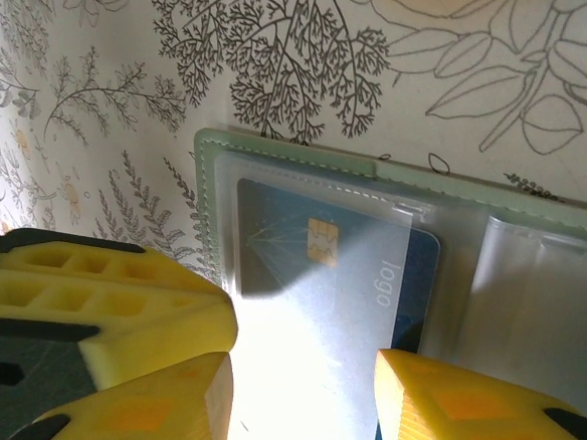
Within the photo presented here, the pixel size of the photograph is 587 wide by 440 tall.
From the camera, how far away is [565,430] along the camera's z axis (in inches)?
2.22

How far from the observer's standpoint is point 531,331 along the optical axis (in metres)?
0.078

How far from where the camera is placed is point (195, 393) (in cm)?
7.0

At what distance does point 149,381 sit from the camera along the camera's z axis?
0.247 feet

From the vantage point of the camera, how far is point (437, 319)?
87 mm

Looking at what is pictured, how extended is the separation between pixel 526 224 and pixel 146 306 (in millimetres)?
88

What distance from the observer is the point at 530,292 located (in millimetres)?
76

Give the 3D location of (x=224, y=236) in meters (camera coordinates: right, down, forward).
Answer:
(-0.023, 0.006, 0.133)

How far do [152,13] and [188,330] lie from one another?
0.316 feet

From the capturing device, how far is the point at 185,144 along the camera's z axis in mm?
133

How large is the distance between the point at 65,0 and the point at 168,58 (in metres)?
0.065

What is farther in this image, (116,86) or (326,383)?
(116,86)

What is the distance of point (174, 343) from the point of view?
0.095 meters

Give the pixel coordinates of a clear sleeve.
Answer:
(307, 194)

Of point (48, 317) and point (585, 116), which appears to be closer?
point (585, 116)

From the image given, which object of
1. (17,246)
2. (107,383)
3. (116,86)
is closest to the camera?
(107,383)

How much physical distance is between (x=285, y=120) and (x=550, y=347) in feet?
0.256

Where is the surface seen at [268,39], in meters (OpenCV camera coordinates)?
(-0.006, -0.045, 0.097)
